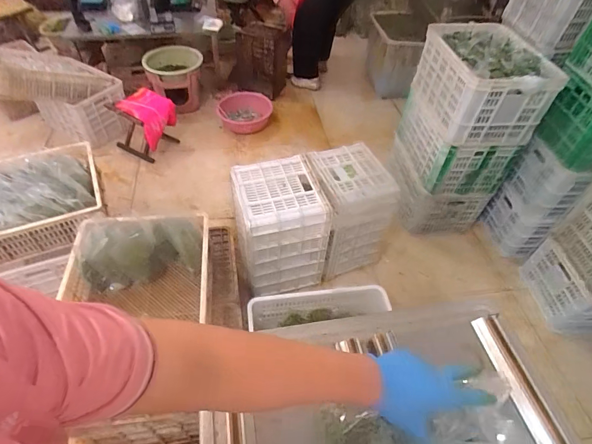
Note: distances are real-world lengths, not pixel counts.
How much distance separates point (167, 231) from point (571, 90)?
1.674 metres

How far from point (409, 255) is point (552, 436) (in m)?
1.427

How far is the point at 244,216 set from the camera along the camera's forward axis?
1.373 meters

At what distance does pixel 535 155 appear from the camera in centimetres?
173.6

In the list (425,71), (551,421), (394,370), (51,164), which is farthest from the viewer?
(425,71)

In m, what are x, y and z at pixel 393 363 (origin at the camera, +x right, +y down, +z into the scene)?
(0.132, 0.193, 0.499)

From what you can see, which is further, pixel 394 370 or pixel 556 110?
pixel 556 110

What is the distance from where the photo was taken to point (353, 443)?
53.8cm

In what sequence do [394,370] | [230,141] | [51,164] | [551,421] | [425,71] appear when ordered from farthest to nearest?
1. [230,141]
2. [425,71]
3. [51,164]
4. [551,421]
5. [394,370]

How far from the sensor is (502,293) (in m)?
1.882

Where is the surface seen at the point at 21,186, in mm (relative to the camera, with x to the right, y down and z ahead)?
(-1166, -150, 1483)

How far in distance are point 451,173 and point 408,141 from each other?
302 millimetres

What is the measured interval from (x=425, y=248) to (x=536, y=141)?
714mm

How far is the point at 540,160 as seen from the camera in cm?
172.2

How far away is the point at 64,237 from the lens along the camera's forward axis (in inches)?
57.65

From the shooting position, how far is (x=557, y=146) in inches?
64.77

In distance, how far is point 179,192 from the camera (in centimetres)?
224.2

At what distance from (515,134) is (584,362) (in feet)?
3.542

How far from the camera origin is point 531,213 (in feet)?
5.734

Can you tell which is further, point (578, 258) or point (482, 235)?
point (482, 235)

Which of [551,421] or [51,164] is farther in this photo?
[51,164]

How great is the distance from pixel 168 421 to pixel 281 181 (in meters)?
0.931

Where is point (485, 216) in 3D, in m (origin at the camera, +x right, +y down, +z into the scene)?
(0.944, -0.030, 1.861)
